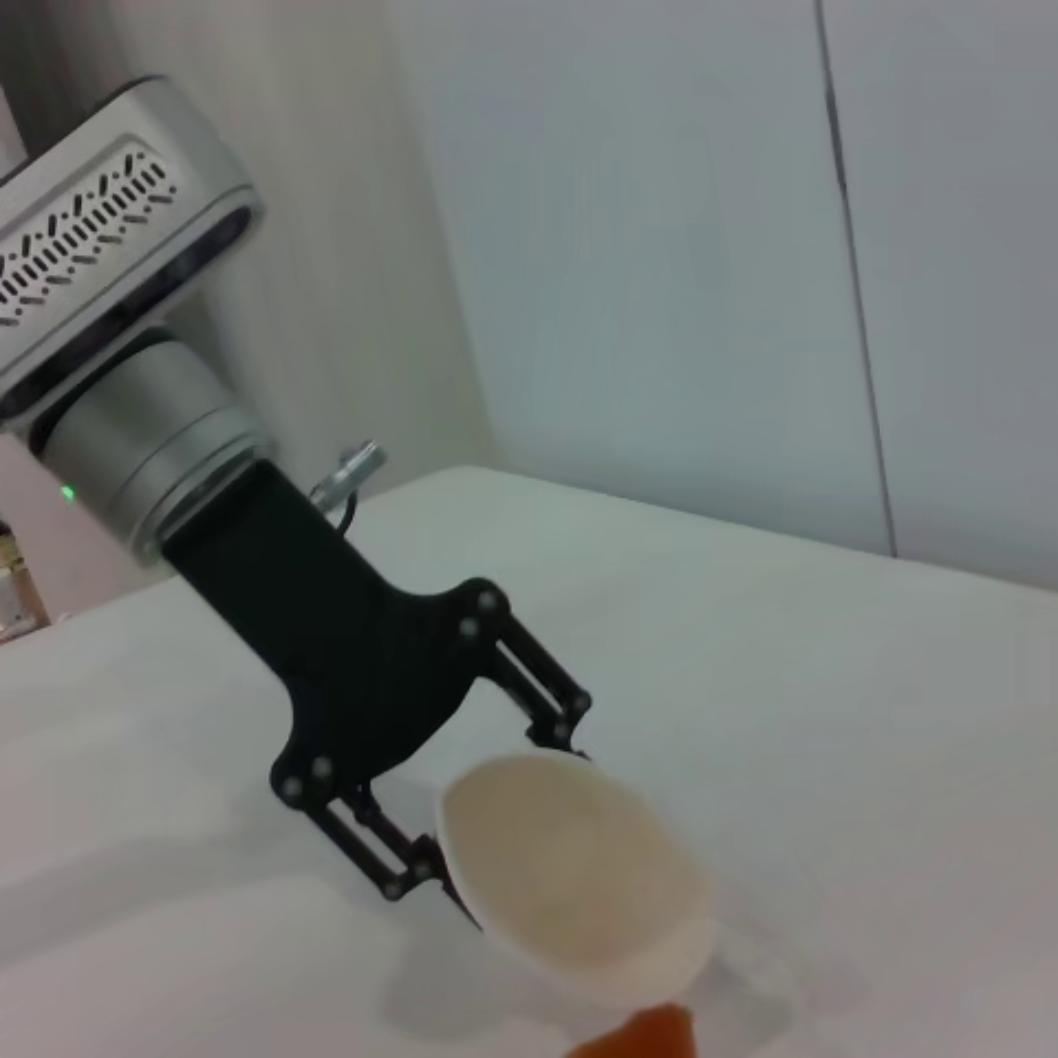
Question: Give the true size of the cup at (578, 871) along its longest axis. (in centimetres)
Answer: 8

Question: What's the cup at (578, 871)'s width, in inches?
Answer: 2

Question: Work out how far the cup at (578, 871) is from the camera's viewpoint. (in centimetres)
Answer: 37

